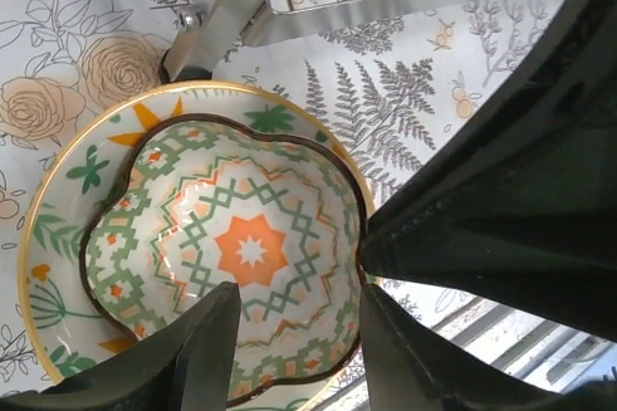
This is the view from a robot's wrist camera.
Q: how far are the fingertips from the cream flower-painted bowl @ (70, 334)? [centimeters] Answer in JSON. -> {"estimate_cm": 7.4}
